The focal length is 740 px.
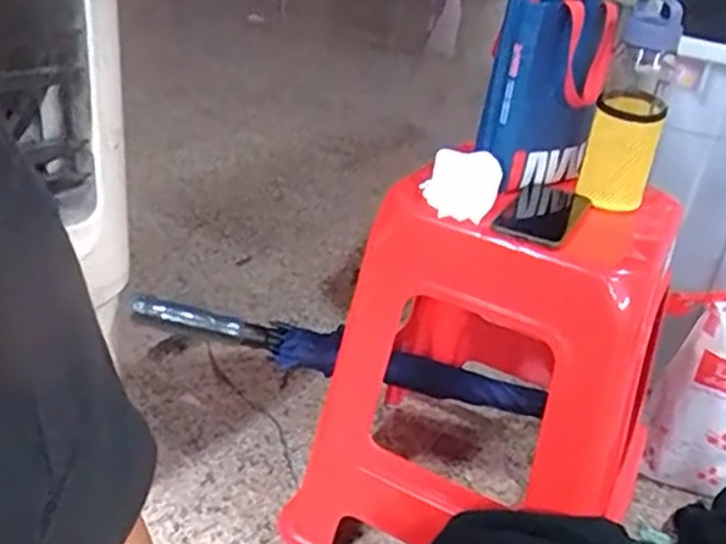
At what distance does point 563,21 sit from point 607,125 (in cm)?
12.7

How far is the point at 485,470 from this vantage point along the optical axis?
44.66 inches

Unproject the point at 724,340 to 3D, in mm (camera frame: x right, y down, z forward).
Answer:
(500, 96, 997)

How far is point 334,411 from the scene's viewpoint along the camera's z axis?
2.962ft

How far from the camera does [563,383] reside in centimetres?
75.7

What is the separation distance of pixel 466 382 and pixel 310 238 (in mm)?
737

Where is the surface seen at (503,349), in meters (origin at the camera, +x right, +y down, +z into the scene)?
(0.224, 0.123, 1.167)

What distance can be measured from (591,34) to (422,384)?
20.12 inches

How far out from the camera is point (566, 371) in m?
0.751

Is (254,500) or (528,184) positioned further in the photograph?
(254,500)

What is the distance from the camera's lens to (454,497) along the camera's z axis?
0.837 m

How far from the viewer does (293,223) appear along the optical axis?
1.751 meters

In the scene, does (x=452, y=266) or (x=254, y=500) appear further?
(x=254, y=500)

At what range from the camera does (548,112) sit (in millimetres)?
786

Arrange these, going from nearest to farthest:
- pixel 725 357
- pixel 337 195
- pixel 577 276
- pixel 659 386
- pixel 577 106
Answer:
pixel 577 276
pixel 577 106
pixel 725 357
pixel 659 386
pixel 337 195

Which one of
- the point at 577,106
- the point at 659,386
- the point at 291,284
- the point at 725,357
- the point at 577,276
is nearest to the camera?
the point at 577,276

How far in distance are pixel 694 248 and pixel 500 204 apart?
511 millimetres

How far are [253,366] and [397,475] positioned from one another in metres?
0.478

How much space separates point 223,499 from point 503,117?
2.097ft

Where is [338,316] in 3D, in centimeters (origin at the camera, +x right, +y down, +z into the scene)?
(-4.7, 8.6, 143.1)

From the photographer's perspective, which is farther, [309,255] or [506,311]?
[309,255]

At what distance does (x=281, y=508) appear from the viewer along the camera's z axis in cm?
102.2

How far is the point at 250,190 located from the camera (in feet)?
6.045
